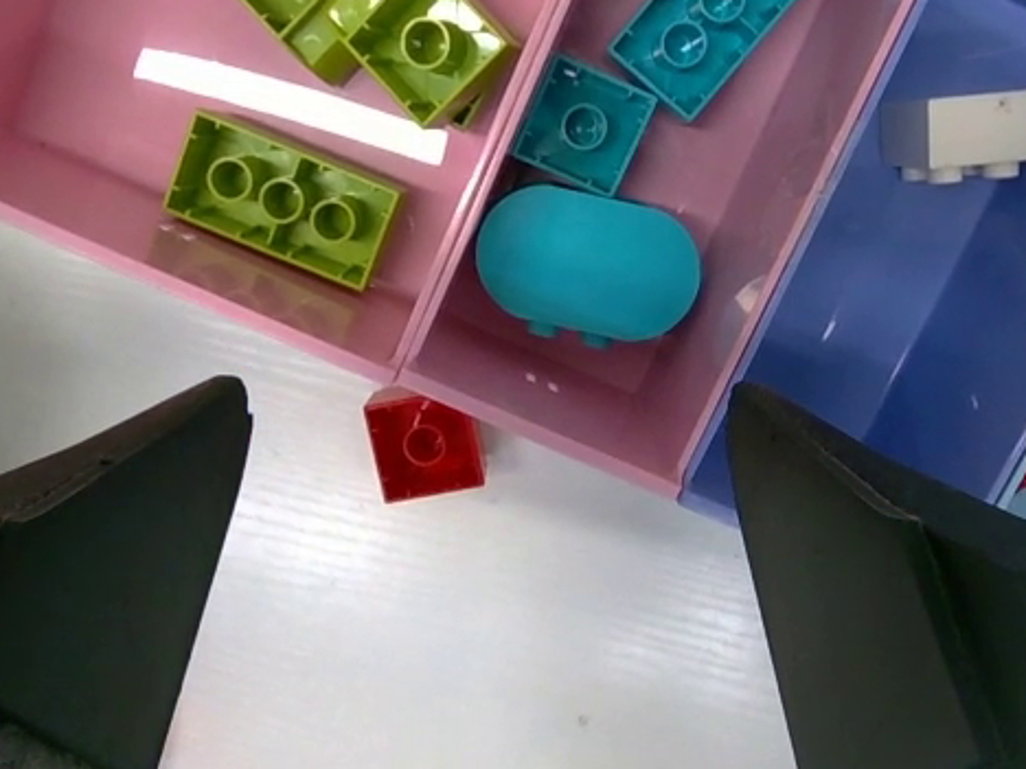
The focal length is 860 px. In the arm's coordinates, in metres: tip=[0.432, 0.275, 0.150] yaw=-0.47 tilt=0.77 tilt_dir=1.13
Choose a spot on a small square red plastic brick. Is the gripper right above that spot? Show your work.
Small square red plastic brick: pixel (426, 448)
Spot straight below the gripper: (509, 322)
Gap right in the picture: about -0.026 m
Gap up in the picture: about -0.041 m
Picture right, in the arm's axes = (cos(yaw), sin(yaw)) = (cos(-0.47), sin(-0.47)) = (0.892, -0.453)
Picture up, in the arm's axes = (-sin(yaw), cos(yaw)) = (0.453, 0.892)
Move = gap right * picture right + gap up * picture up = -0.026 * (0.892, -0.453) + (-0.041) * (0.453, 0.892) = (-0.042, -0.025) m
Goal = tip + move = (0.432, 0.275) + (-0.042, -0.025) = (0.390, 0.250) m
Distance to move = sqrt((-0.042)^2 + (-0.025)^2) = 0.049 m
Lined up (within 0.02 m)? 0.049 >= 0.02, so no
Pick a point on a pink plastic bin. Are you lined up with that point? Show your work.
Pink plastic bin: pixel (47, 33)
Spot straight below the gripper: (509, 322)
Gap right in the picture: about -0.143 m
Gap up in the picture: about 0.085 m
Picture right, in the arm's axes = (cos(yaw), sin(yaw)) = (cos(-0.47), sin(-0.47)) = (0.892, -0.453)
Picture up, in the arm's axes = (-sin(yaw), cos(yaw)) = (0.453, 0.892)
Move = gap right * picture right + gap up * picture up = -0.143 * (0.892, -0.453) + 0.085 * (0.453, 0.892) = (-0.089, 0.141) m
Goal = tip + move = (0.432, 0.275) + (-0.089, 0.141) = (0.343, 0.416) m
Distance to move = sqrt((-0.089)^2 + 0.141^2) = 0.167 m
Lined up (within 0.02 m)? 0.167 >= 0.02, so no
